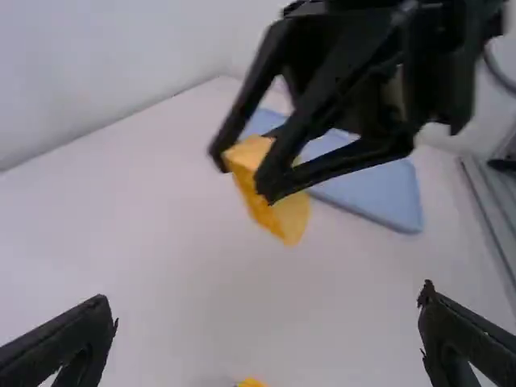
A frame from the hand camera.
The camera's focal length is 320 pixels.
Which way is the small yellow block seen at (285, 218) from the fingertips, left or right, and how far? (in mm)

Best guess: 9 mm to the right.

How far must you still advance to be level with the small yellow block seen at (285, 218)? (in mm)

About 55 mm along the axis.

